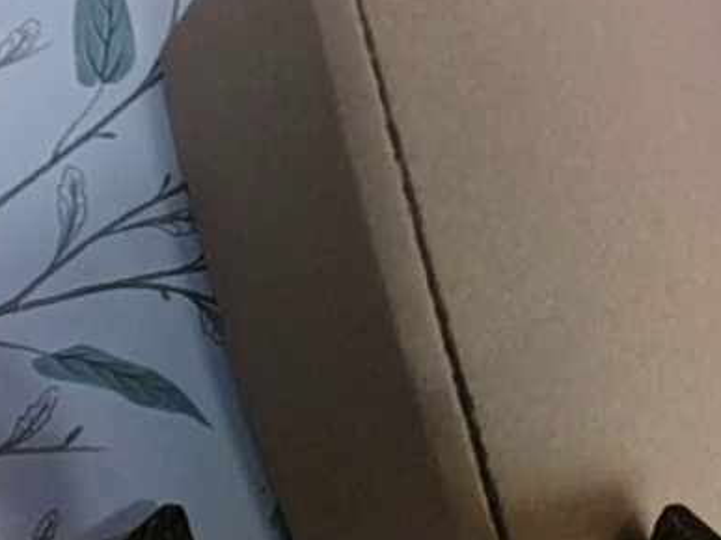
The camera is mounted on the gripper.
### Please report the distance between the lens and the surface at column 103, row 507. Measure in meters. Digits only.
0.107

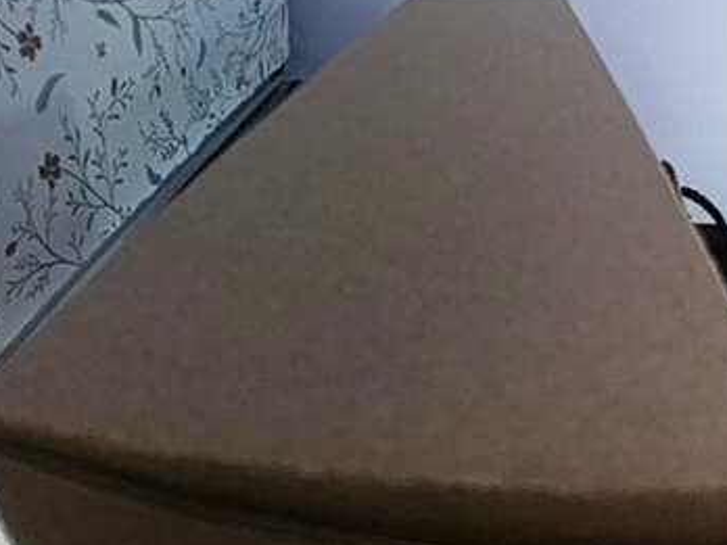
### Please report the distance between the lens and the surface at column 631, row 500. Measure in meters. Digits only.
0.040

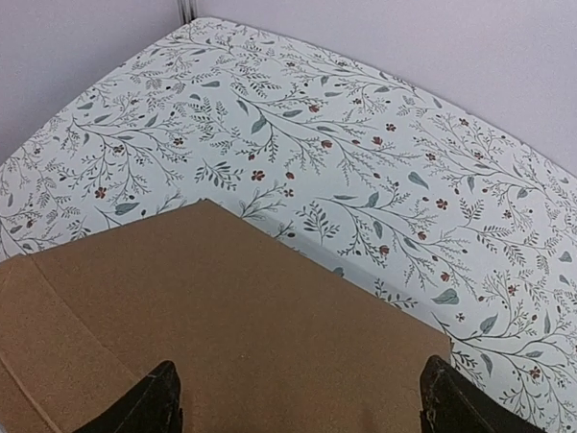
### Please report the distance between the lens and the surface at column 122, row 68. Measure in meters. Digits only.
0.528

